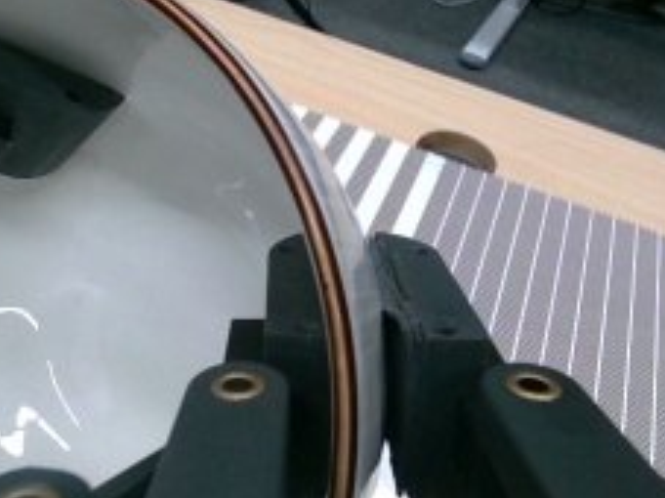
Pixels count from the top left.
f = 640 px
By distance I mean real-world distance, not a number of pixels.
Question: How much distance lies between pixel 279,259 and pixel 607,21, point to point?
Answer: About 2208 millimetres

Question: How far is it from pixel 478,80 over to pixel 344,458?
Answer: About 1709 millimetres

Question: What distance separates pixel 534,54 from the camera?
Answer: About 1802 millimetres

